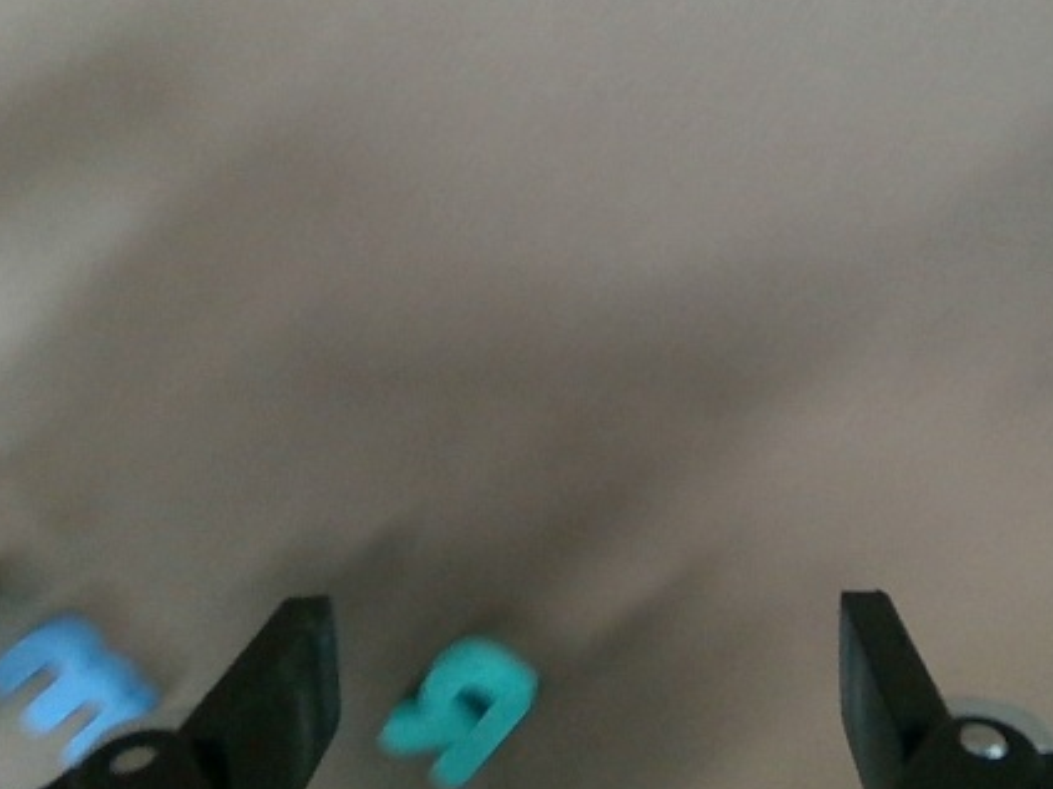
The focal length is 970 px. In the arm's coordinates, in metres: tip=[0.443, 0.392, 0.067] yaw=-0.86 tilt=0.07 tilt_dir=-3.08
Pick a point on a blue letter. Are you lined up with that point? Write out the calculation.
Blue letter: at (73, 685)
Going straight down, the gripper lands at: (617, 457)
Offset right in the picture ≈ -0.137 m
Offset up in the picture ≈ -0.055 m
Picture right, in the arm's axes = (cos(yaw), sin(yaw)) = (cos(-0.86), sin(-0.86)) = (0.652, -0.758)
Picture up, in the arm's axes = (-sin(yaw), cos(yaw)) = (0.758, 0.652)
Move = offset right × picture right + offset up × picture up = -0.137 × (0.652, -0.758) + (-0.055) × (0.758, 0.652) = (-0.131, 0.068) m
New position = tip + move = (0.443, 0.392) + (-0.131, 0.068) = (0.312, 0.460) m
Distance to move = √((-0.131)² + 0.068²) = 0.148 m
Lined up (within 0.02 m)? 0.148 ≥ 0.02, so no
